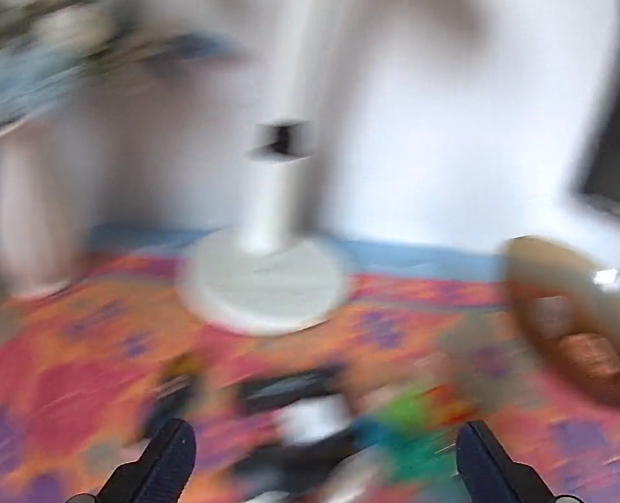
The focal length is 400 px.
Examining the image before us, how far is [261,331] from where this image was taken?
0.321 meters

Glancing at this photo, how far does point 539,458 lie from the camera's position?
25.2cm

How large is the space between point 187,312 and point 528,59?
0.480 meters

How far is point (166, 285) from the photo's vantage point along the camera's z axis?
350mm

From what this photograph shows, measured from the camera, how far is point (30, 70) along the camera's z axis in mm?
205

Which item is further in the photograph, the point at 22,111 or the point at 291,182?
the point at 291,182

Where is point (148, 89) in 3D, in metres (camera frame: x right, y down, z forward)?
(-0.168, -0.176, 0.371)

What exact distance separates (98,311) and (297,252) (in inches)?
7.99

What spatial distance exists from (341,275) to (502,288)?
160 millimetres

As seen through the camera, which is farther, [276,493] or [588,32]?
[588,32]

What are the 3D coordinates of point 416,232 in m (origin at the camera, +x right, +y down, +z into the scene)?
(0.142, -0.028, 0.520)

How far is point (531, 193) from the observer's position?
1.663 ft

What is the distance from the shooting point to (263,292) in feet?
1.148

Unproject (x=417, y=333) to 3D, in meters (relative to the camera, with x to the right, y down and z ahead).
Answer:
(0.102, 0.076, 0.362)

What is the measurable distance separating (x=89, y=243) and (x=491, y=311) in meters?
0.452

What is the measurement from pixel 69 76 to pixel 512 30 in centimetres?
45.3

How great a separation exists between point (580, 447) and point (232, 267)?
36.9cm

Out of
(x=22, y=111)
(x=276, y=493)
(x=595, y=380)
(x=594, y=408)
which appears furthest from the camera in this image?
(x=594, y=408)

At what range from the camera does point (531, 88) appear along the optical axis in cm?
42.2

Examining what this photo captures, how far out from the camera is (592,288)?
1.430 ft

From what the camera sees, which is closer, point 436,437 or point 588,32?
point 436,437

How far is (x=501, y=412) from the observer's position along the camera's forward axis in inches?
11.50

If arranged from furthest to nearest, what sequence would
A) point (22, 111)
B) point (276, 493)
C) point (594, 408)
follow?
point (594, 408), point (22, 111), point (276, 493)
